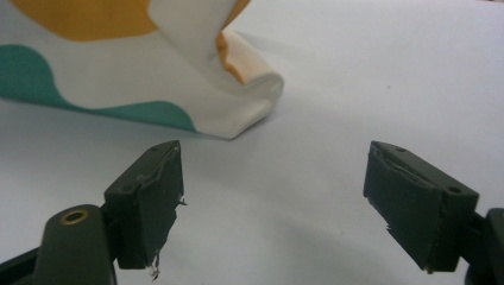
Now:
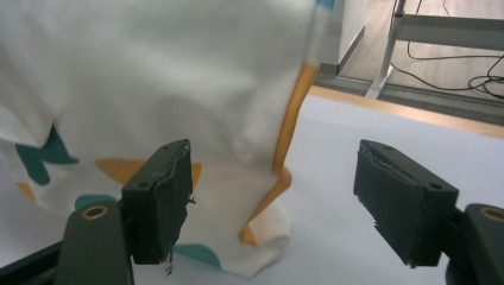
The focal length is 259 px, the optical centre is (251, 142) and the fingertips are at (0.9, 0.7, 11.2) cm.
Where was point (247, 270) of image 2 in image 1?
[230, 127]
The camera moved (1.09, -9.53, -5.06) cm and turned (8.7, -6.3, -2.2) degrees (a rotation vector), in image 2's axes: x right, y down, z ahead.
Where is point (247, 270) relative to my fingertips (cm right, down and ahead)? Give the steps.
In image 1: (230, 127)
Lens distortion: small
With the camera's turn undone = (230, 127) rotated by (-8.7, 6.3, 2.2) degrees = (258, 166)
Parallax in y = 166 − 270 = -104 px
Pixels from centre = 166 − 142 = 24 px
Depth = (focal length × move down − pixels from centre × move ahead) / parallax = (259 × (-9.53) − 24 × (-5.06)) / (-104) = (-2468.27 − (-121.44)) / (-104) = -2346.83 / (-104) = 22.6 cm
Right of the camera = (x − centre x) × depth / focal length = (247 − 251) × 22.6 / 259 = -0.3 cm
Down from the camera = (y − centre y) × depth / focal length = (270 − 142) × 22.6 / 259 = 11.2 cm
From the fingertips = (right, down, depth) − fingertips = (-0.3, 11.2, 22.6) − (0.9, 0.7, 11.2) = (-1.2, 10.5, 11.4) cm
Would the fingertips close on that exact spot? no
